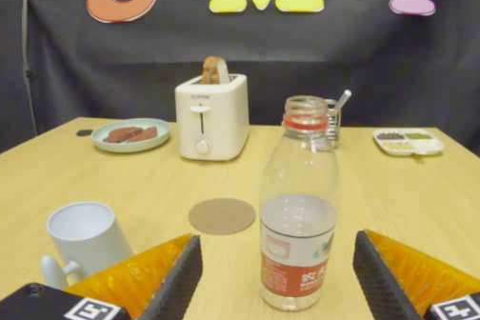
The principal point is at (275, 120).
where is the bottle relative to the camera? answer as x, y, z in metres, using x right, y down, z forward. (0.015, 0.072, 0.206)
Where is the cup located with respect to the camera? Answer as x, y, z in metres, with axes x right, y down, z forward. (-0.203, 0.127, 0.263)
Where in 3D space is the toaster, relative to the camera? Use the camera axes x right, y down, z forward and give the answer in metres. (-0.117, -0.032, 0.569)
